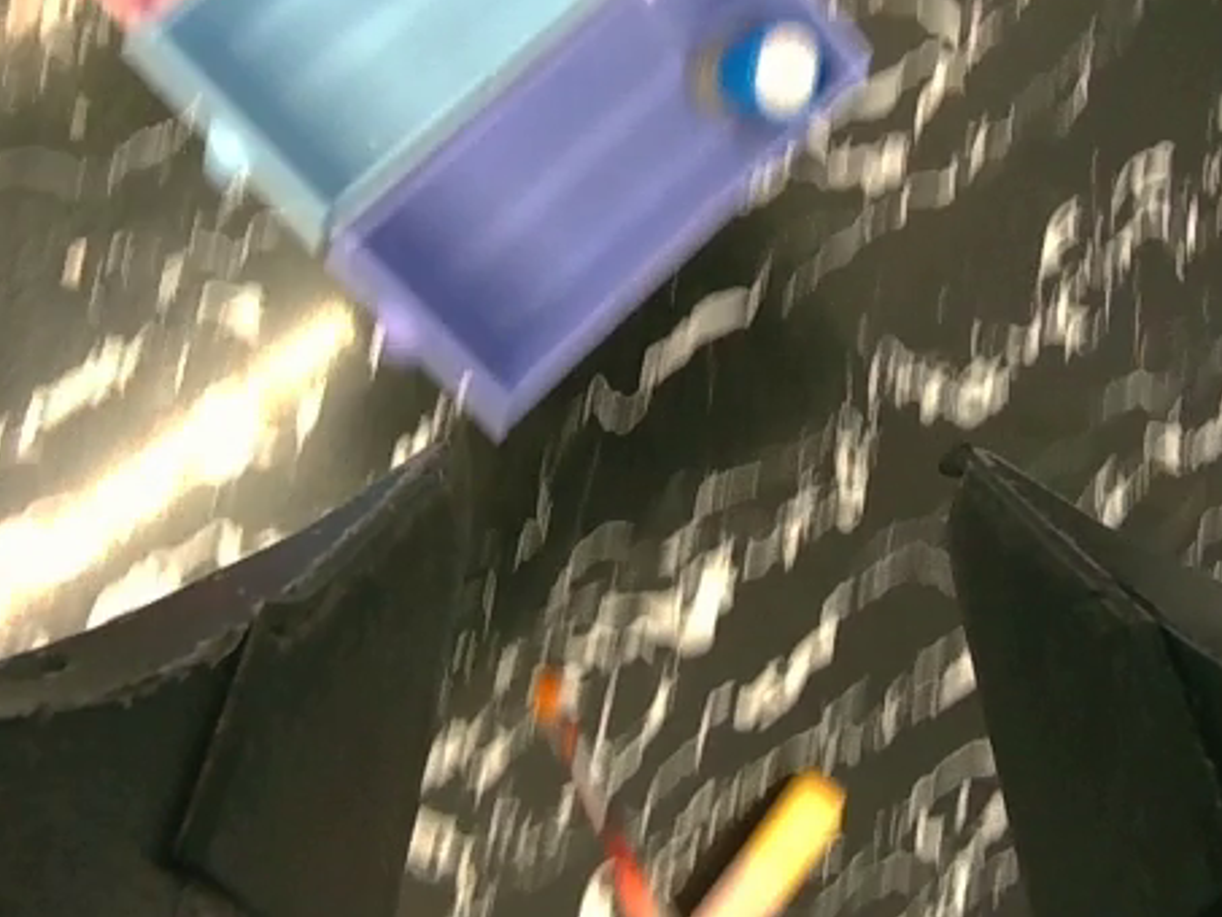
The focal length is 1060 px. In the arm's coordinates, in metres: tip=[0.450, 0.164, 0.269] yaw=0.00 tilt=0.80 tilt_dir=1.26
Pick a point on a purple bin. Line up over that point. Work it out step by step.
Purple bin: pixel (546, 209)
Where the gripper would land: (504, 293)
Offset right in the image: about 0.017 m
Offset up in the image: about 0.031 m
Image right, in the arm's axes = (cos(yaw), sin(yaw)) = (cos(0.00), sin(0.00)) = (1.000, 0.000)
Image up, in the arm's axes = (-sin(yaw), cos(yaw)) = (0.000, 1.000)
Move = offset right * image right + offset up * image up = 0.017 * (1.000, 0.000) + 0.031 * (0.000, 1.000) = (0.017, 0.031) m
New position = tip + move = (0.450, 0.164) + (0.017, 0.031) = (0.467, 0.195) m
Length of the move = sqrt(0.017^2 + 0.031^2) = 0.035 m
Lined up to begin with (within 0.02 m)? 0.035 >= 0.02, so no
